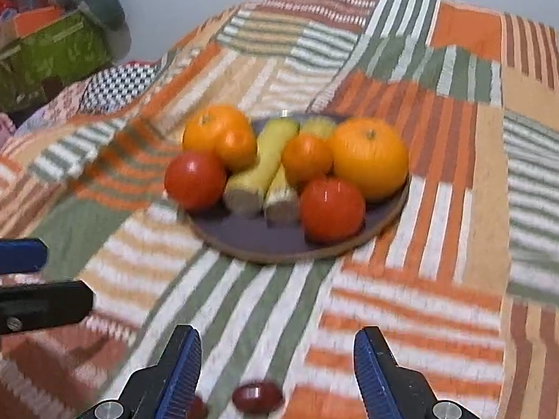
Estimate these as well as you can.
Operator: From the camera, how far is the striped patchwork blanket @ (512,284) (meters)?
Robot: Close to 0.233 m.
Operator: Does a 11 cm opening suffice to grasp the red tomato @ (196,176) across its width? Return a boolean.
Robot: true
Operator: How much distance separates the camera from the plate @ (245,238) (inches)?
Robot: It's roughly 11.6 in from the lens.
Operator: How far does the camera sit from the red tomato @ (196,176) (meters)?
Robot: Estimated at 0.291 m.
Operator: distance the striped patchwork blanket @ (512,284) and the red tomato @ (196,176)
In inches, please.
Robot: That's roughly 9.6 in.
